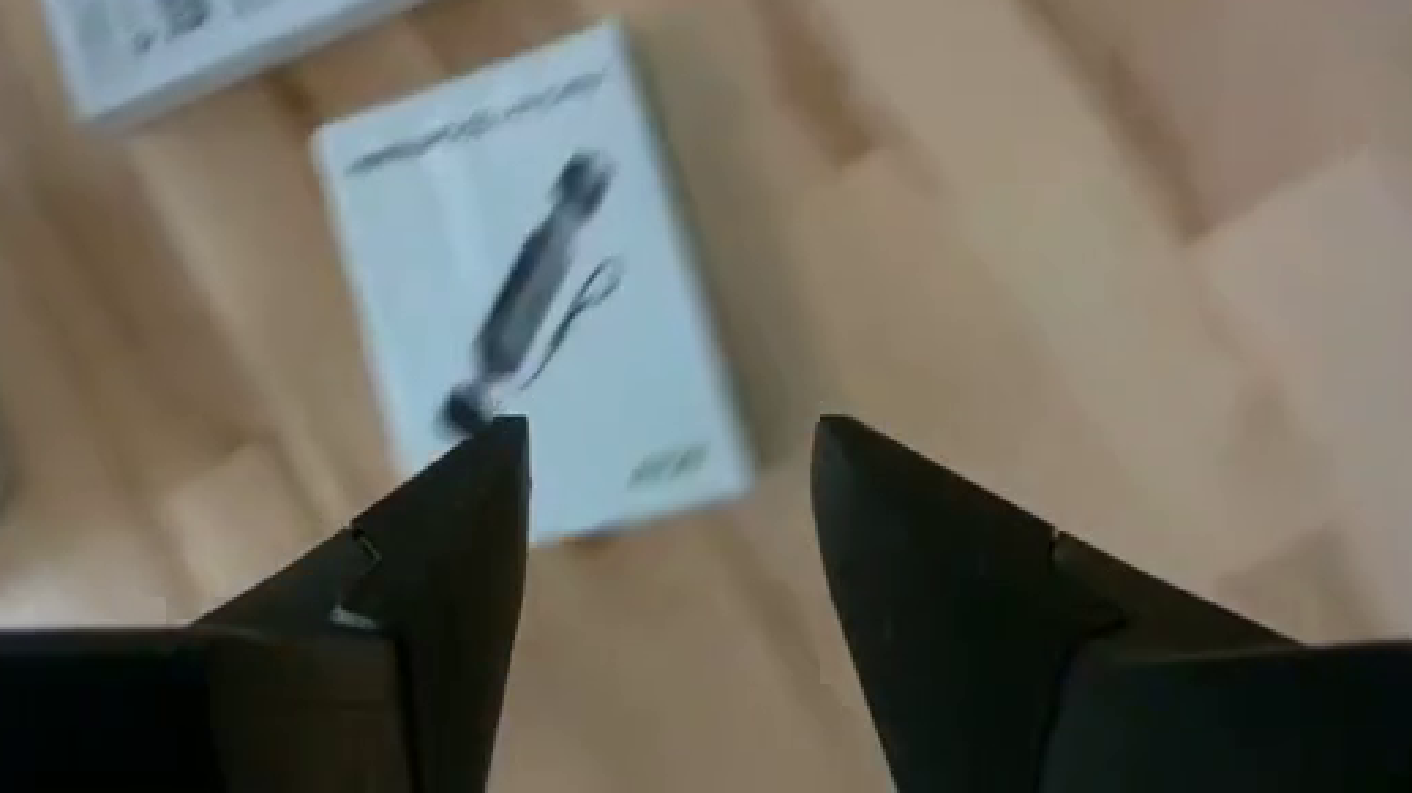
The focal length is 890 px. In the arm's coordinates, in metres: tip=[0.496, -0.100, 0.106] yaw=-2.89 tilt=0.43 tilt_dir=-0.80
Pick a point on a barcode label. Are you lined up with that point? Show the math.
Barcode label: at (183, 6)
Going straight down, the gripper lands at: (754, 394)
Error right in the image ≈ -0.150 m
Error up in the image ≈ 0.105 m
Image right, in the arm's axes = (cos(yaw), sin(yaw)) = (cos(-2.89), sin(-2.89)) = (-0.969, -0.249)
Image up, in the arm's axes = (-sin(yaw), cos(yaw)) = (0.249, -0.969)
Move = error right × image right + error up × image up = -0.150 × (-0.969, -0.249) + 0.105 × (0.249, -0.969) = (0.171, -0.064) m
New position = tip + move = (0.496, -0.100) + (0.171, -0.064) = (0.667, -0.164) m
Distance to move = √(0.171² + (-0.064)²) = 0.183 m
Lined up (within 0.02 m)? 0.183 ≥ 0.02, so no
